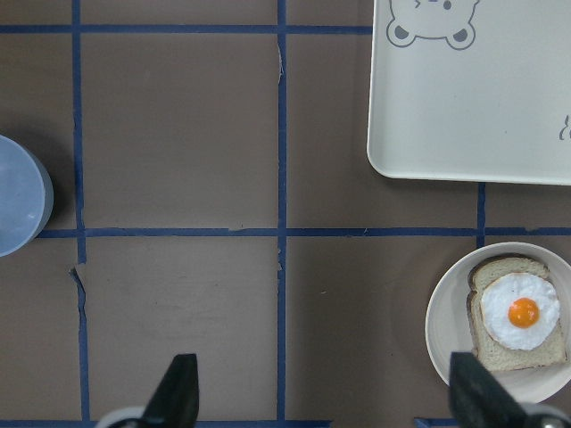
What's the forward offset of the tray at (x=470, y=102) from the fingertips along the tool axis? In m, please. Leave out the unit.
0.35

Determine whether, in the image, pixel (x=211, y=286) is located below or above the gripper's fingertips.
above

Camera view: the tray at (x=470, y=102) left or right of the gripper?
right

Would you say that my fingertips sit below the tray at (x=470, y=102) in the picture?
yes

